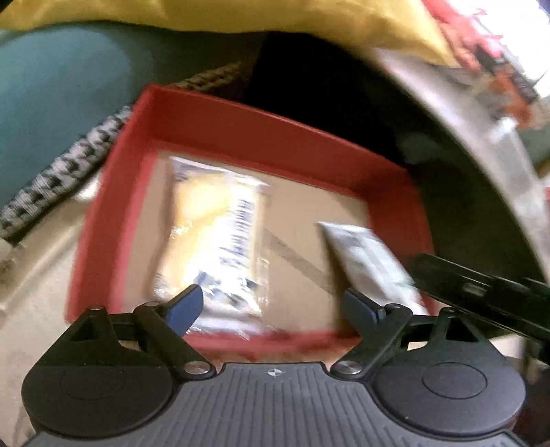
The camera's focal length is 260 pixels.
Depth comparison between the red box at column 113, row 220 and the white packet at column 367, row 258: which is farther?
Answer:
the white packet
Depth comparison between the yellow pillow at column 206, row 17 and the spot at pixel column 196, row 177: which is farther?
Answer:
the spot at pixel column 196, row 177
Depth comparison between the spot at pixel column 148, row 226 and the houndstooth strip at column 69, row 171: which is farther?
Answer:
the spot at pixel column 148, row 226
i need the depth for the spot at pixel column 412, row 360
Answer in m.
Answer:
0.06 m
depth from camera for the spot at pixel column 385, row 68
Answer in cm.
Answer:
18 cm
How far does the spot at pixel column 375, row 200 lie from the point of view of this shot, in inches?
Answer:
12 in
